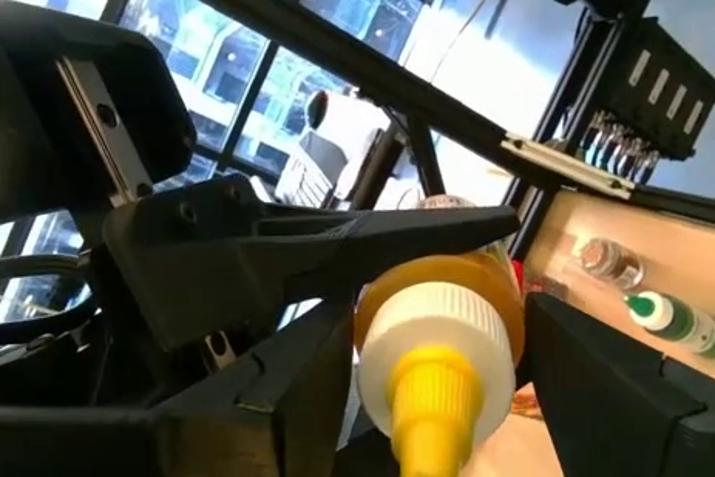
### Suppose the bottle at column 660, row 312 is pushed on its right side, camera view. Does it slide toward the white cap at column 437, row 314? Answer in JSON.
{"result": "yes"}

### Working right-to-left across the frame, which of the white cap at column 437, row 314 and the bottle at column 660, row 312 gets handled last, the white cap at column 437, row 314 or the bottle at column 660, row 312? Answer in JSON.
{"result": "the white cap"}

